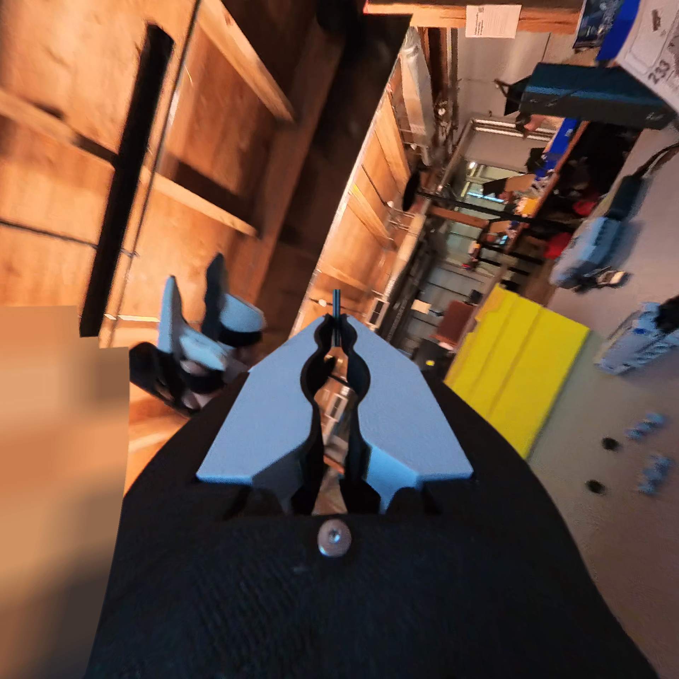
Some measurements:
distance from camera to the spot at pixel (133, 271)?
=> That's 2.50m.
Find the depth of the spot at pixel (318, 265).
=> I'd estimate 3.00m.
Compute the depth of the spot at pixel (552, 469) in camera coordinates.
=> Approximately 0.25m.
